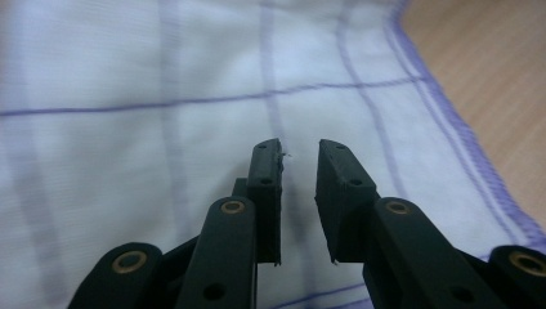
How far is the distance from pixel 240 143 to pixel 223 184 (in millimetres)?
22

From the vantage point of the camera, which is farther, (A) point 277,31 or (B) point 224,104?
(A) point 277,31

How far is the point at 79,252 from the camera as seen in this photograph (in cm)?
11.5

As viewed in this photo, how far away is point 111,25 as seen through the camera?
0.175 metres

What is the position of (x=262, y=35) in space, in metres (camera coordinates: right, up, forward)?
(-0.007, 0.071, 0.166)

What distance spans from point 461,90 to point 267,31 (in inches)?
4.40

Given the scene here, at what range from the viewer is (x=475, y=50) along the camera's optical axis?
156 millimetres

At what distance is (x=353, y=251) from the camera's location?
72 millimetres

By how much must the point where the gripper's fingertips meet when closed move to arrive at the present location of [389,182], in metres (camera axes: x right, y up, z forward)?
(0.042, -0.005, 0.011)

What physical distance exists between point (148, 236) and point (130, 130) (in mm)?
55

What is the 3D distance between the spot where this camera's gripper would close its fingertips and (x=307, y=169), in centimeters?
1.6

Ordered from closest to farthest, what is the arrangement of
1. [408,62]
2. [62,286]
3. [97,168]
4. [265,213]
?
1. [265,213]
2. [62,286]
3. [97,168]
4. [408,62]

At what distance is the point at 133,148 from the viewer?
13.5 centimetres

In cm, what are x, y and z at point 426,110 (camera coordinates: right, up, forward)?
(7.7, 2.2, 13.9)

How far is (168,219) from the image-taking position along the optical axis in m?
0.119

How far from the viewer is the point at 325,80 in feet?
0.489

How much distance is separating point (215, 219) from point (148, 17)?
167mm

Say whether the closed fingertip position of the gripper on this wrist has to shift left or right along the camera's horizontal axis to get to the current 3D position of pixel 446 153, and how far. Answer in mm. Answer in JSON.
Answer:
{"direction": "right", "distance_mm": 71}

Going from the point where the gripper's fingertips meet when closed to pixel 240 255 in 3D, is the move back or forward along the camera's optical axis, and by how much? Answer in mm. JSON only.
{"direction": "back", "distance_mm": 60}

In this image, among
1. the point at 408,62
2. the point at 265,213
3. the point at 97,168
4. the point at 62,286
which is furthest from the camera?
the point at 408,62

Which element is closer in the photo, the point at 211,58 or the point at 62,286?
the point at 62,286

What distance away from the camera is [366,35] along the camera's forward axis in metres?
0.163

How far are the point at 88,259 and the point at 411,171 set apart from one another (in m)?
0.143

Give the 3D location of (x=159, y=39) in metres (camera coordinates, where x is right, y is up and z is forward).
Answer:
(-0.069, 0.070, 0.168)

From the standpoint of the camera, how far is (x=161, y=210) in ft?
0.398

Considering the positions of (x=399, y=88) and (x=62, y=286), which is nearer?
(x=62, y=286)

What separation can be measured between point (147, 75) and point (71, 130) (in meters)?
0.048
